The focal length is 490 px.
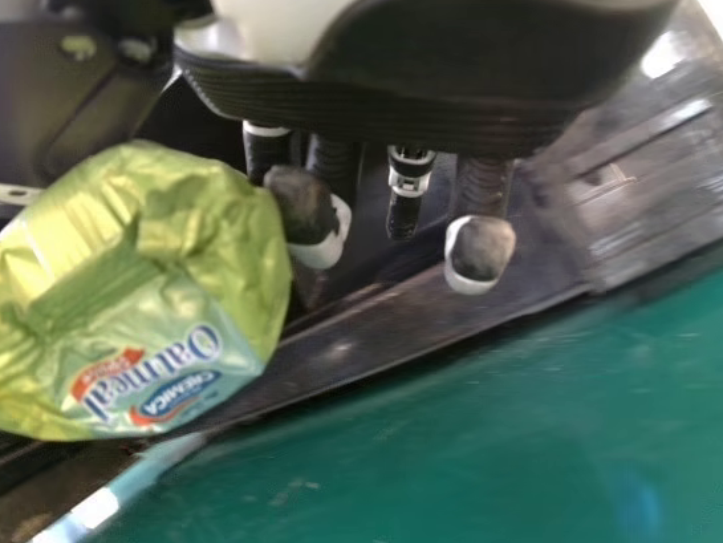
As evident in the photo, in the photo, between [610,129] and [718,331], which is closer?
[718,331]

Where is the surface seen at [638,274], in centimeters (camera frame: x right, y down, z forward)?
(11.1, 0.1, 18.1)

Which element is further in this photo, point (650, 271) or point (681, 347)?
point (650, 271)

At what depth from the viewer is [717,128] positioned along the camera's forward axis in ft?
0.519

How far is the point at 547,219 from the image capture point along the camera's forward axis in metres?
0.197

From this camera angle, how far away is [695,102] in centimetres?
16.0

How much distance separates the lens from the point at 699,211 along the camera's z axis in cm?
16.6

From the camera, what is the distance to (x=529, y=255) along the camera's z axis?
21.8cm

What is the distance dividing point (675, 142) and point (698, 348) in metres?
0.088

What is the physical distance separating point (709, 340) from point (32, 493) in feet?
1.253

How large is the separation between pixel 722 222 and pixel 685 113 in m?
0.045

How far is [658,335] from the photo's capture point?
14.7 cm

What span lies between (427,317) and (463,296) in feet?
0.076

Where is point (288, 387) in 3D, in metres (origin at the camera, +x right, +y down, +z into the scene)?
(-0.046, 0.072, 0.302)

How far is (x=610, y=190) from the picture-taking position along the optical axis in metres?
0.180

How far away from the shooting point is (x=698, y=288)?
0.161 m

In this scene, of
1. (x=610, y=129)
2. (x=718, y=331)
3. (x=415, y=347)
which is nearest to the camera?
(x=718, y=331)

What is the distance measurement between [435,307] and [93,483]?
279 mm

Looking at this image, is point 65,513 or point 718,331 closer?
point 718,331

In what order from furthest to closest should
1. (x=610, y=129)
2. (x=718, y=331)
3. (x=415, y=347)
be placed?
(x=415, y=347), (x=610, y=129), (x=718, y=331)

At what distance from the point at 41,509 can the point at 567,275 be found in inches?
13.93

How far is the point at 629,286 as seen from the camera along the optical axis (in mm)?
188

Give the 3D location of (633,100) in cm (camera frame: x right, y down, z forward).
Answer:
(10.6, -6.7, 16.9)
